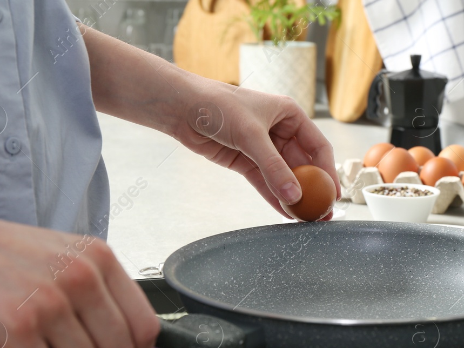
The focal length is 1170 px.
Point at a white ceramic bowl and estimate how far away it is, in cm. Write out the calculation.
Pixel: (399, 204)
Edge pixels: (364, 200), (432, 205)
Size in the image = √((432 - 364)² + (205 - 200)²) = 68 px
Physical size ≈ 7.1 cm
Depth = focal length × physical size / size in the image = 1170 × 7.1 / 68 = 122.2 cm
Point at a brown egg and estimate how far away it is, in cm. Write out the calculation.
Pixel: (313, 194)
Edge pixels: (307, 221), (318, 168)
Size in the image = √((318 - 307)² + (221 - 168)²) = 54 px
Physical size ≈ 4.4 cm
Depth = focal length × physical size / size in the image = 1170 × 4.4 / 54 = 95.3 cm
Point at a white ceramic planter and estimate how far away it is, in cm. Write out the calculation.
Pixel: (281, 70)
Edge pixels: (238, 54), (315, 83)
Size in the image = √((315 - 238)² + (83 - 54)²) = 82 px
Physical size ≈ 13.2 cm
Depth = focal length × physical size / size in the image = 1170 × 13.2 / 82 = 188.3 cm
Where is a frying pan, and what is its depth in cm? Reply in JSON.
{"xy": [327, 299], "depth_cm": 88.3}
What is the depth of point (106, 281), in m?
0.70
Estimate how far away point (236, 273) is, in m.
0.88
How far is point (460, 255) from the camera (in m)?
0.90
